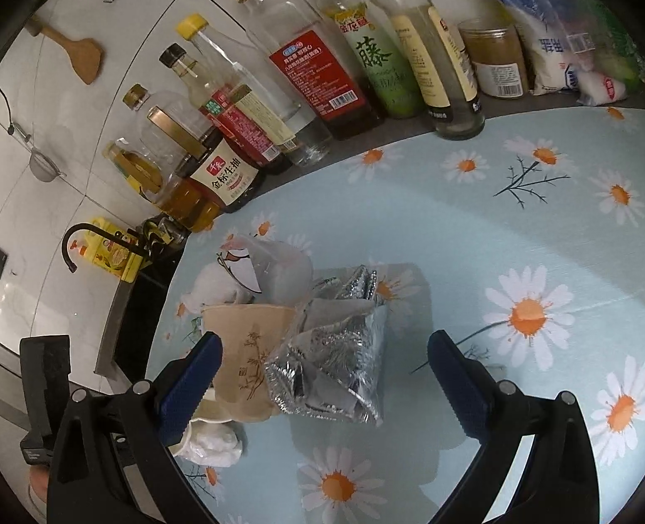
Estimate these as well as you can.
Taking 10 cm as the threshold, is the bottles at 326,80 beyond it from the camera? Yes
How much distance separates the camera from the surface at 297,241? I'd say 25.5 cm.
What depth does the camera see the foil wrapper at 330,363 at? Depth: 11.4 cm.
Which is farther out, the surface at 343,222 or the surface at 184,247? I'd go with the surface at 184,247.
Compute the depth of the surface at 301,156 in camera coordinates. The surface at 301,156 sits about 29.8 cm away.
